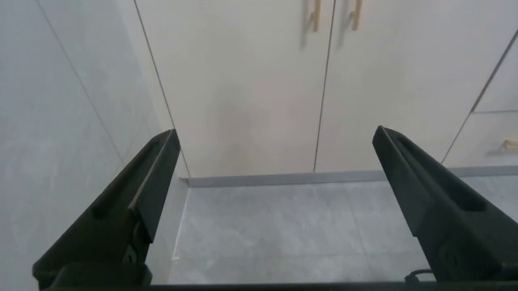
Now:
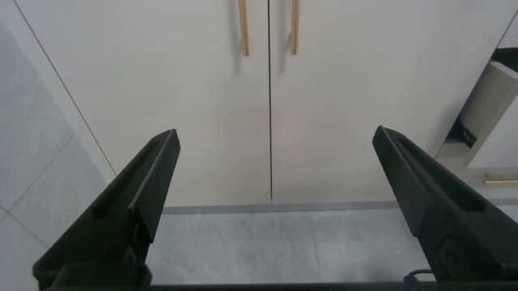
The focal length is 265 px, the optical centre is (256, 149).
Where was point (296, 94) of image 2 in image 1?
[349, 66]
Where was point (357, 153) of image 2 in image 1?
[395, 121]
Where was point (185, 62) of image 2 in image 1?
[261, 37]
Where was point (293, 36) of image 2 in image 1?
[356, 13]
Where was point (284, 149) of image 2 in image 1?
[332, 117]
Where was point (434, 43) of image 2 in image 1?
[470, 19]
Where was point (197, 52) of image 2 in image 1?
[272, 27]
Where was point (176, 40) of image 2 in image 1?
[256, 17]
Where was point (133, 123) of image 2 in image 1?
[205, 93]
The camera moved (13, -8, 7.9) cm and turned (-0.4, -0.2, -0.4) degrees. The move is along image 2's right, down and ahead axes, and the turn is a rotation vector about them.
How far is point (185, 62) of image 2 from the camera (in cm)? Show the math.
In image 1: (261, 37)
Lens distortion: small
Corrected for the turn = (261, 37) rotated by (0.4, 0.2, 0.4) degrees = (263, 35)
Shift in x = 263 − 185 = 78 px
Pixels from centre = 263 − 256 = 7 px
Depth = (focal length × move right − pixels from centre × move ahead) / shift = (265 × 13 − 7 × 7.9) / 78 = (3445 − 55.3) / 78 = 3389.7 / 78 = 43.5 cm
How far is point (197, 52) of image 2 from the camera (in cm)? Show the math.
In image 1: (272, 27)
Lens distortion: small
Corrected for the turn = (272, 27) rotated by (0.4, 0.2, 0.4) degrees = (274, 25)
Shift in x = 274 − 197 = 77 px
Pixels from centre = 274 − 256 = 18 px
Depth = (focal length × move right − pixels from centre × move ahead) / shift = (265 × 13 − 18 × 7.9) / 77 = (3445 − 142.2) / 77 = 3302.8 / 77 = 42.9 cm
